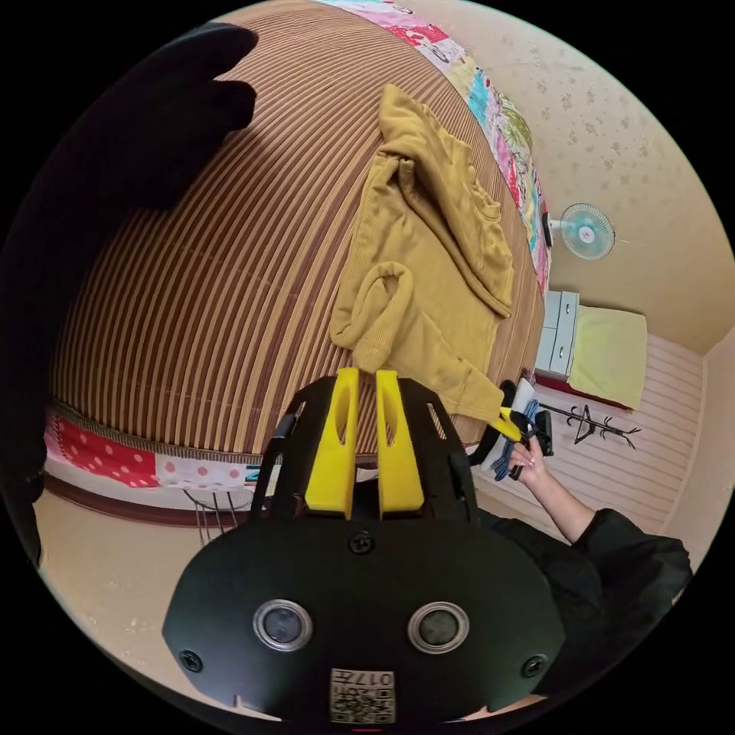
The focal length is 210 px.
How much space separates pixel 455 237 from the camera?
0.354 metres

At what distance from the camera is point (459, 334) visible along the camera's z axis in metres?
0.461

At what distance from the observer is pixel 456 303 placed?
0.428 metres

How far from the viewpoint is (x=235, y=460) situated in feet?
0.729

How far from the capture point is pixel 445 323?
41.7cm

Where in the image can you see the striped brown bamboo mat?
[214, 291]

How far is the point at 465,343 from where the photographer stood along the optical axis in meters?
0.487

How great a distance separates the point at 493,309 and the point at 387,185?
43.3 centimetres

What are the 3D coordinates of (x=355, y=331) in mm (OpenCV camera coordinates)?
(-21, -57, 271)

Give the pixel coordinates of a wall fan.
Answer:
[586, 231]

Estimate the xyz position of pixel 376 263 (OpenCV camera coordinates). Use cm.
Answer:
(0.6, -16.0, 28.3)

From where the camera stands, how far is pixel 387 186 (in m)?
0.248

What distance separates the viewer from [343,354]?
292mm
